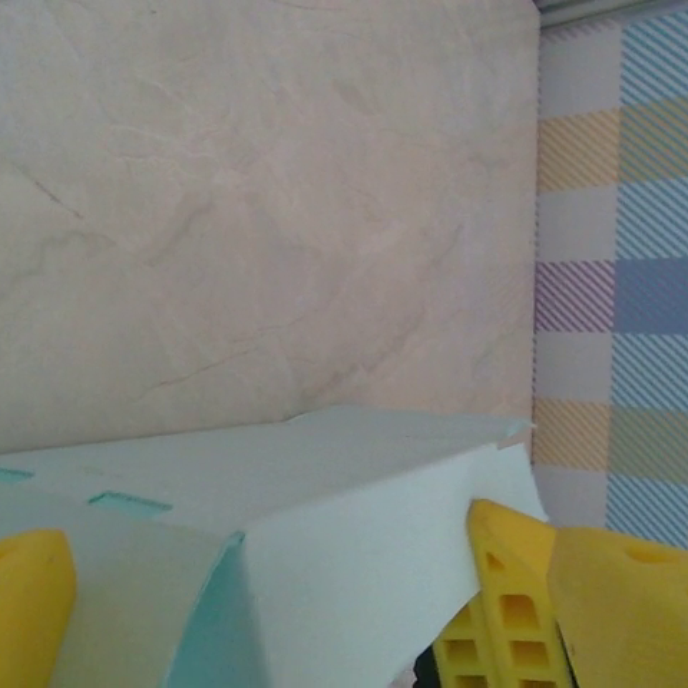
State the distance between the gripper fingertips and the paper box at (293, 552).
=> Close to 0.4 in.
